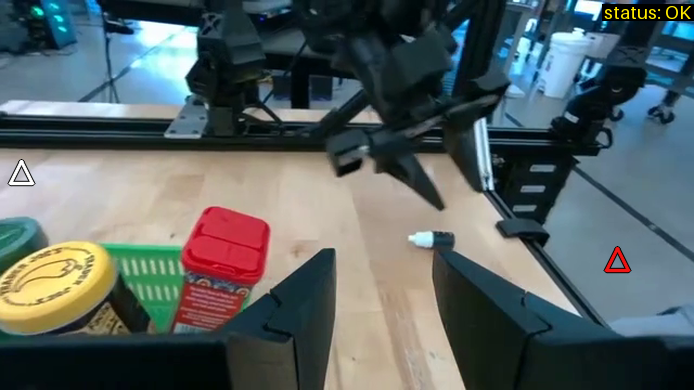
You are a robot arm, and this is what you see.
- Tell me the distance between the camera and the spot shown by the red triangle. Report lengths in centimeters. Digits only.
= 163.0
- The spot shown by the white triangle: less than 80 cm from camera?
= yes
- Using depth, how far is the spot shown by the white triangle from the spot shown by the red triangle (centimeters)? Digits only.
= 207.5
